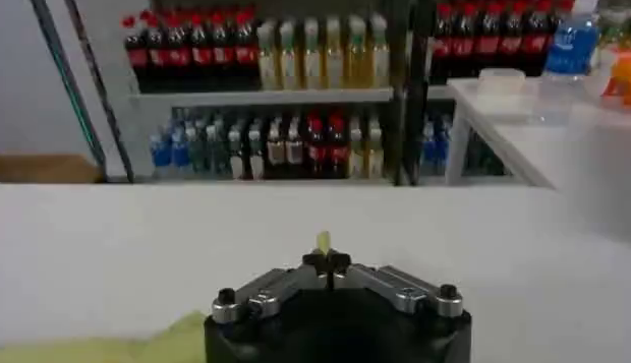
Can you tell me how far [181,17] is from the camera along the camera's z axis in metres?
1.080

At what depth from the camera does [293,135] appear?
1.188 m

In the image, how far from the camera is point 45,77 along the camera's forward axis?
68.03 inches

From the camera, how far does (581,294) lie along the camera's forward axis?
28.0 centimetres

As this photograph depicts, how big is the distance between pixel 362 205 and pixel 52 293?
12.85 inches

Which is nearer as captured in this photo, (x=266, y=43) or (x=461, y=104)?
(x=461, y=104)

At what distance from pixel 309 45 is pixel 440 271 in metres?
0.917

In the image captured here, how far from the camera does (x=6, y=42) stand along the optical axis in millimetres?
1657

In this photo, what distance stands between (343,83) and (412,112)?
0.246 meters

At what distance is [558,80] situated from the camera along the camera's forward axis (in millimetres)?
586

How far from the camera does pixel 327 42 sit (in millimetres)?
1060

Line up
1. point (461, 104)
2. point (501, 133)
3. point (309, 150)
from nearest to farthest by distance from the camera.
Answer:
point (501, 133), point (461, 104), point (309, 150)

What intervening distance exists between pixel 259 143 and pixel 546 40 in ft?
3.160

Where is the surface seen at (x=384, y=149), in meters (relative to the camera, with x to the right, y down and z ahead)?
(0.247, -0.112, 1.211)

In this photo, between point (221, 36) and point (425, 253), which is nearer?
point (425, 253)

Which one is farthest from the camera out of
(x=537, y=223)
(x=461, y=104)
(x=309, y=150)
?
(x=309, y=150)

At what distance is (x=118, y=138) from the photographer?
3.722ft

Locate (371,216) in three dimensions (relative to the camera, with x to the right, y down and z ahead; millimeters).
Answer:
(66, 40, 392)

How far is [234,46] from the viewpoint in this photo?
1.077 metres

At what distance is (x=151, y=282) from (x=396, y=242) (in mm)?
244

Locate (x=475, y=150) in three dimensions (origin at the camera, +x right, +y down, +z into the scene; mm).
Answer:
(541, -102, 1130)

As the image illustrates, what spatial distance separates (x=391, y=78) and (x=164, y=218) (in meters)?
0.881

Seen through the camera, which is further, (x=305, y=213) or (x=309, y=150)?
(x=309, y=150)
